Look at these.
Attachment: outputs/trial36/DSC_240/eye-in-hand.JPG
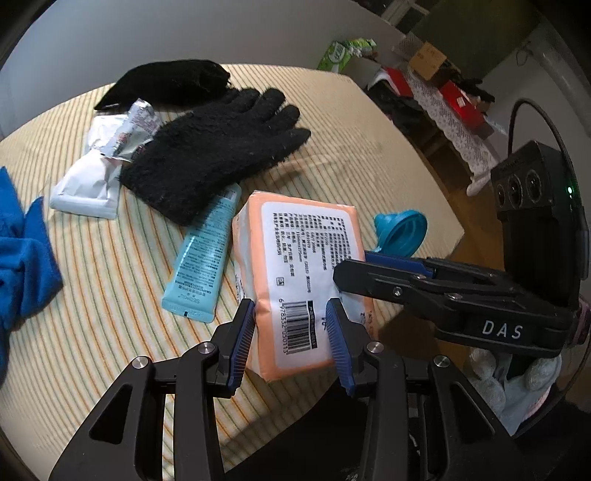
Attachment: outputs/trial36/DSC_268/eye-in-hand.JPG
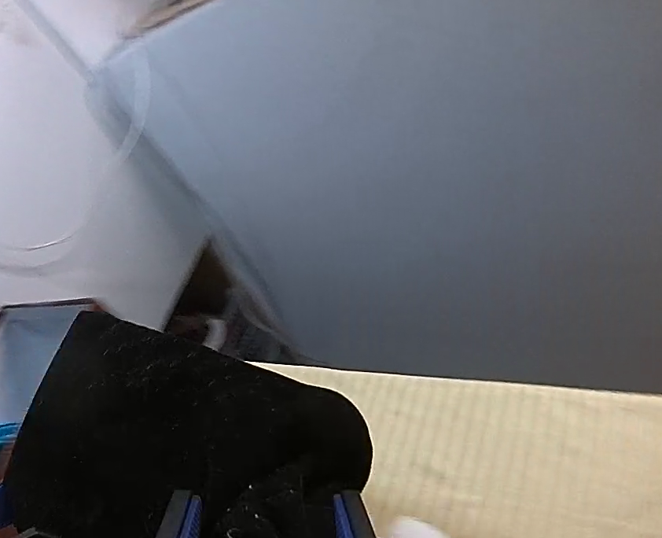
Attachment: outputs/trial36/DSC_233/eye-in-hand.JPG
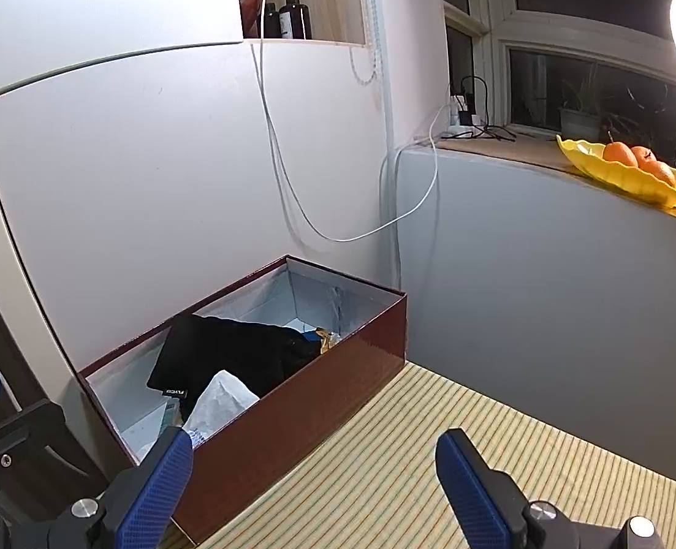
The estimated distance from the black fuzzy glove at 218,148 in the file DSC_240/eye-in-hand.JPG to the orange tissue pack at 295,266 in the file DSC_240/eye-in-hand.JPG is 11.4 centimetres.
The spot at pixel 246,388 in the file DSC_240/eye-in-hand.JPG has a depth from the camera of 13.2 centimetres.
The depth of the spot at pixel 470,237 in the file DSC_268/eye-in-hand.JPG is 63.1 centimetres.
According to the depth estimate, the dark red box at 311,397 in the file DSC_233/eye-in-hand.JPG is 31.4 centimetres from the camera.
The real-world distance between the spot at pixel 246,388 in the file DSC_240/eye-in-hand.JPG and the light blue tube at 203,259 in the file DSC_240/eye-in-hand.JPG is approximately 9.4 centimetres.
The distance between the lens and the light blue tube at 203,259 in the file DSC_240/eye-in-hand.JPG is 14.7 centimetres.
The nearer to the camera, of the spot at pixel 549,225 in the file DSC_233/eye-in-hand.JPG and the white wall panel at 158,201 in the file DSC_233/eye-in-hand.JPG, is the white wall panel at 158,201 in the file DSC_233/eye-in-hand.JPG.
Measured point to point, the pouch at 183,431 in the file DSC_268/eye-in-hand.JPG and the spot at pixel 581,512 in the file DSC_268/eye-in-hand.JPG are 20.9 centimetres apart.
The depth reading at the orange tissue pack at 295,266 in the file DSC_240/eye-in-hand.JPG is 12.4 centimetres.
